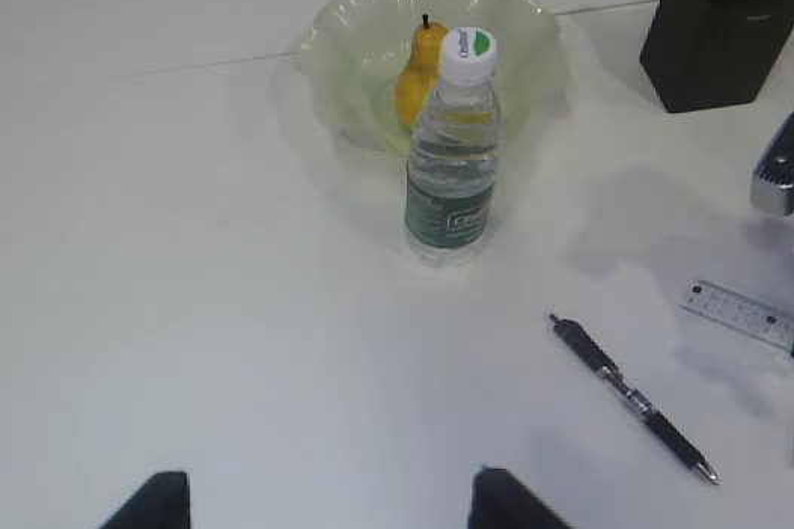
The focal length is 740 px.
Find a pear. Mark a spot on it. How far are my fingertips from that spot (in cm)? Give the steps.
Where the fingertips would meet: pixel (328, 523), depth: about 12.0 cm
Pear: pixel (419, 77), depth: about 58.2 cm
Forward = object depth - fingertip depth = 58.2 - 12.0 = 46.2 cm
Right of the fingertips: about 8.0 cm
Down from the fingertips: about -22.8 cm
Distance = sqrt(forward^2 + right^2 + down^2) = sqrt(46.2^2 + 8.0^2 + (-22.8)^2) = 52.1 cm
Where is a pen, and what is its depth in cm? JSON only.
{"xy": [570, 330], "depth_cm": 51.0}
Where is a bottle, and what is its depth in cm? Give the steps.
Pixel: (458, 130)
Opposite edges: (411, 138), (498, 154)
Apparent size = sqrt((498 - 411)^2 + (154 - 138)^2) = 88 px
Physical size: about 5.6 cm
Distance from the camera = focal length * physical size / apparent size = 740 * 5.6 / 88 = 47.1 cm
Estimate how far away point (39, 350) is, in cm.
54.6
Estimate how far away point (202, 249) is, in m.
0.583
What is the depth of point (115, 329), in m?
0.550
